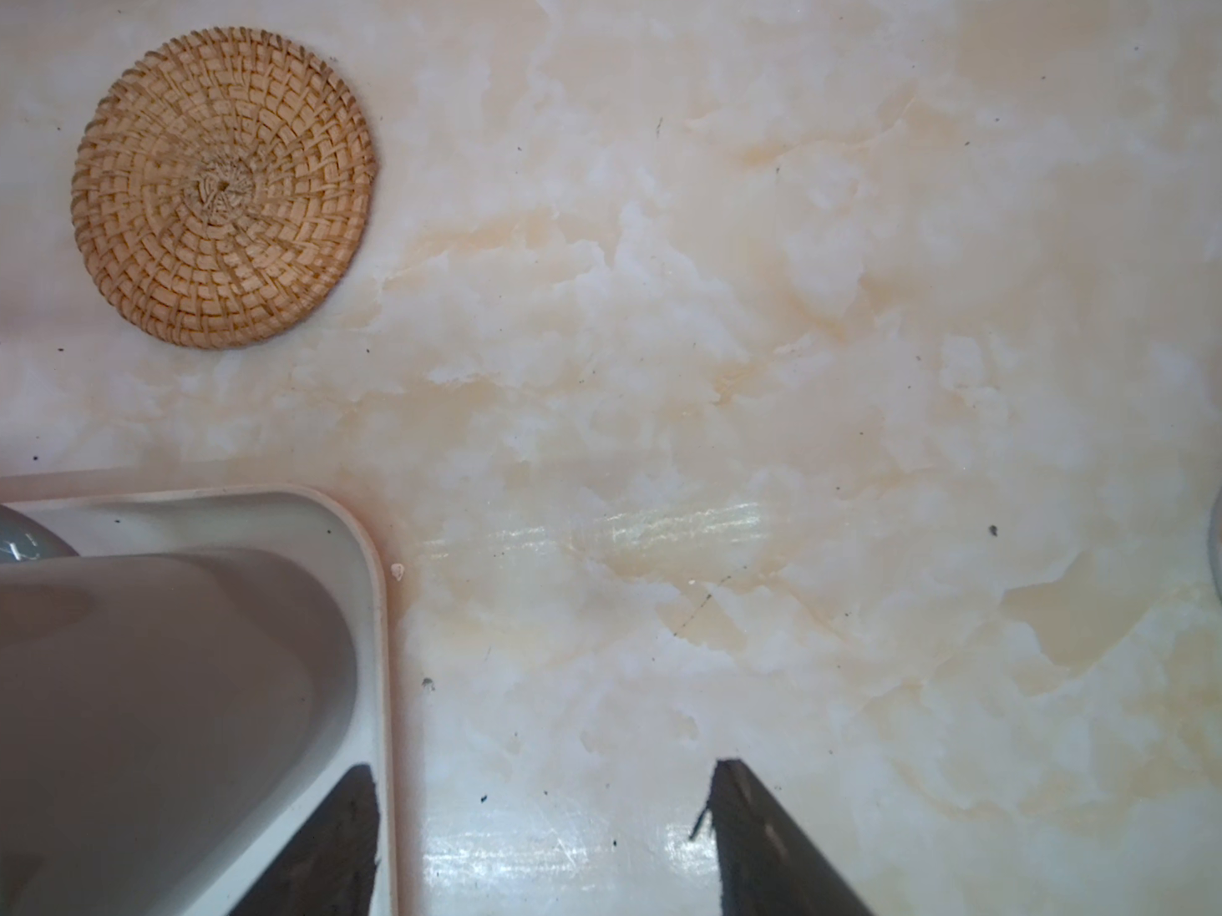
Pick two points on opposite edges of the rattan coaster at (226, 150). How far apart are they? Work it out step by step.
Actual span ≈ 10.8 cm
Opposite edges: (76, 159), (366, 215)
Span in pixels = √((366 - 76)² + (215 - 159)²) = 295 px
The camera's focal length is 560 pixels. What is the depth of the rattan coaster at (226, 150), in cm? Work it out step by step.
Depth = focal length × actual span / span in pixels = 560 × 10.8 / 295 = 20.5 cm
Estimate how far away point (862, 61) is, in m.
0.190
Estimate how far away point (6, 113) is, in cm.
20.8
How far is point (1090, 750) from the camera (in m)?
0.168
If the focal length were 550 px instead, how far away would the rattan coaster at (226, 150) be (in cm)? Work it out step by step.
Depth = focal length × actual span / span in pixels = 550 × 10.8 / 295 = 20.1 cm
